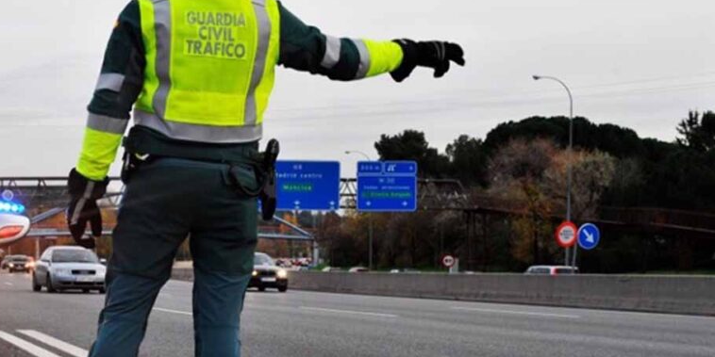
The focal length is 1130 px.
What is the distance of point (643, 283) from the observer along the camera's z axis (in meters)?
21.6

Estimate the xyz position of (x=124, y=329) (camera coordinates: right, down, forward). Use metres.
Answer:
(-0.79, 0.51, 3.82)

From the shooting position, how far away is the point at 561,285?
80.9 feet

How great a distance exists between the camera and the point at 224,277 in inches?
155

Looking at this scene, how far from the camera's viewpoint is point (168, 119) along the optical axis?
3880 millimetres

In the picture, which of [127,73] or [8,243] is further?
[8,243]

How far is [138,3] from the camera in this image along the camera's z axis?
3944mm

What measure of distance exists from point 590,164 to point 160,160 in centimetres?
7851

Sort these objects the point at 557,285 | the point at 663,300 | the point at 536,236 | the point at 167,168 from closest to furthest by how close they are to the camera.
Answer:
the point at 167,168 < the point at 663,300 < the point at 557,285 < the point at 536,236

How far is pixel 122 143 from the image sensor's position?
13.0 feet

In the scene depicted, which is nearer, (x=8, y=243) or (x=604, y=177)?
(x=8, y=243)

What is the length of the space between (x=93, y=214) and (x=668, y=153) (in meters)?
79.8

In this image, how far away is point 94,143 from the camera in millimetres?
3819

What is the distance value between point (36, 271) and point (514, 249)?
5339 centimetres

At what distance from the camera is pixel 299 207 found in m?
40.5

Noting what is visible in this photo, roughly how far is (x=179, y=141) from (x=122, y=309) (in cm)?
61

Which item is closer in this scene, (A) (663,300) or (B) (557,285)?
(A) (663,300)

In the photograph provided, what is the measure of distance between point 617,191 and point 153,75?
73.2 m

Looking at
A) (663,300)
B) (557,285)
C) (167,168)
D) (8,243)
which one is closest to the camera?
(167,168)

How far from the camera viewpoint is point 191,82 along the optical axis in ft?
12.9

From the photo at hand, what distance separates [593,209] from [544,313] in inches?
2286

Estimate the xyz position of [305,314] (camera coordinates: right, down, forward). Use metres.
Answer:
(-0.73, 1.88, 15.60)

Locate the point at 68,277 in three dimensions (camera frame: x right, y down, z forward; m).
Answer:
(-6.77, 2.32, 26.18)
